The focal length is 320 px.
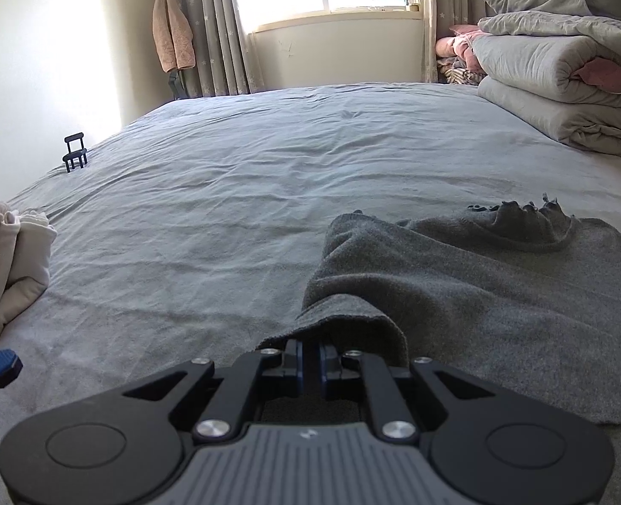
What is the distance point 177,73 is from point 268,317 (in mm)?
2553

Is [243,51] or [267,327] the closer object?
[267,327]

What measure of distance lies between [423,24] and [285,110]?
1780 millimetres

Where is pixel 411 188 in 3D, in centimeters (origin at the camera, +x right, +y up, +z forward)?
(11.2, 7.1, 33.2)

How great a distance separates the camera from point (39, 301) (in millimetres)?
239

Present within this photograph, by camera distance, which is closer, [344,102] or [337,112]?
[337,112]

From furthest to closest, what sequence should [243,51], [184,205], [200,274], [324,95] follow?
[243,51], [324,95], [184,205], [200,274]

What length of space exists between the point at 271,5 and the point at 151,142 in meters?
1.985

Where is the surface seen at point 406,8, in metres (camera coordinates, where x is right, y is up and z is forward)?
(0.721, 1.821, 1.756)

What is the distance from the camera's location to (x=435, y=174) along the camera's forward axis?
361 mm

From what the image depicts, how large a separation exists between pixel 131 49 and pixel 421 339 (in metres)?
2.630

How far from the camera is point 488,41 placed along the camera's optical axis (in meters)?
0.726

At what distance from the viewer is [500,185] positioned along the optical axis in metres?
0.322

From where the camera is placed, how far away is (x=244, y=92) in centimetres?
221.1

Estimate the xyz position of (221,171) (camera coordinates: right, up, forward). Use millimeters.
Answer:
(-131, 120, 444)

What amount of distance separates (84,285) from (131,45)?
2.439 metres

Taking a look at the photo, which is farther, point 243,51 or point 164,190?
point 243,51

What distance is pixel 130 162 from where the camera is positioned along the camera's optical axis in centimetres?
62.0

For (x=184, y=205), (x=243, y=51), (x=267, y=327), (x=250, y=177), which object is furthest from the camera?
(x=243, y=51)

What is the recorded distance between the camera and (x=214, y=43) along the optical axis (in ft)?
6.445

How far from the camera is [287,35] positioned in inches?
78.93

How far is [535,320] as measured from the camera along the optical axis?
15.8cm

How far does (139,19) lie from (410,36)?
206.4cm
